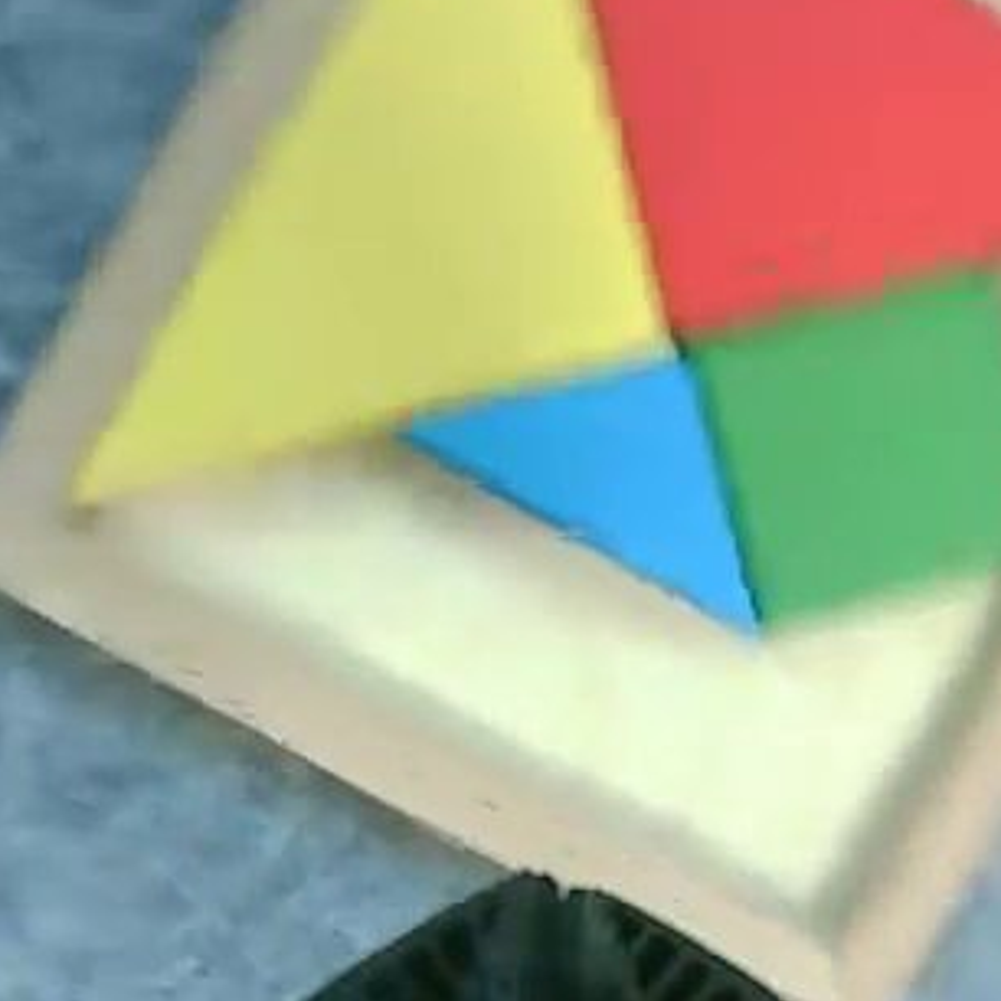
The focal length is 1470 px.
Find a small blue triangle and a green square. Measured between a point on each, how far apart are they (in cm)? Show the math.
Small blue triangle: at (603, 453), depth ≈ 16.4 cm
Green square: at (871, 420), depth ≈ 16.5 cm
Gap in the image plane ≈ 3.0 cm
Depth gap = 16.5 − 16.4 = 0.1 cm
Straight-line distance = √(gap in the image plane² + depth gap²) = √(3.0² + 0.1²) = 3.0 cm
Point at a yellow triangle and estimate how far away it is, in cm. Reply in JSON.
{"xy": [430, 246], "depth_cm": 16.2}
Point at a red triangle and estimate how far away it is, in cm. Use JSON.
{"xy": [842, 132], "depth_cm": 16.4}
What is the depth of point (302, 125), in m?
0.16
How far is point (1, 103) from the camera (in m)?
0.17
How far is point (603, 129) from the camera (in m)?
0.16
